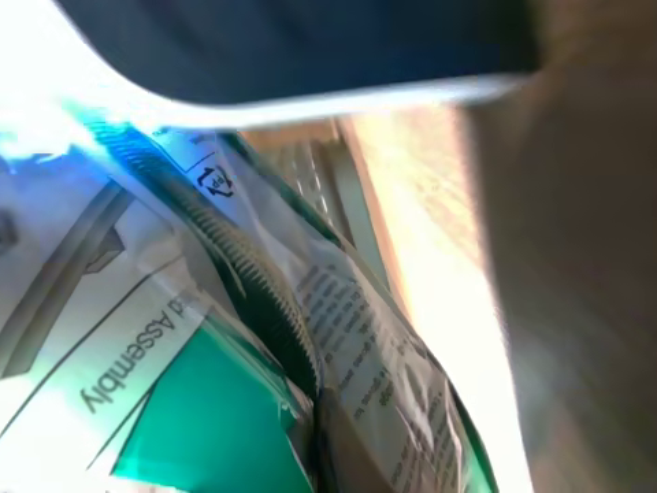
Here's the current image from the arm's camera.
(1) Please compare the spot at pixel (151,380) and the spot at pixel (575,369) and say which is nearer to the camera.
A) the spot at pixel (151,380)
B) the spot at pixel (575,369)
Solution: A
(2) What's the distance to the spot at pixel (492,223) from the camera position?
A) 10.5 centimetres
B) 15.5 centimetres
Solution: A
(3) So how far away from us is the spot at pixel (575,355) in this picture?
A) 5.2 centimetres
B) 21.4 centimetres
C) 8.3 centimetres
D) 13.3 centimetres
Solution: C
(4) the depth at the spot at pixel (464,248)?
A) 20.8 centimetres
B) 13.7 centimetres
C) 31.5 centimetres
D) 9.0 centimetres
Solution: B
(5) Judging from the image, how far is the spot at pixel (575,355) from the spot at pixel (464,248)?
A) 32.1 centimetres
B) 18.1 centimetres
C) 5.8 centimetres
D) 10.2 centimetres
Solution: C
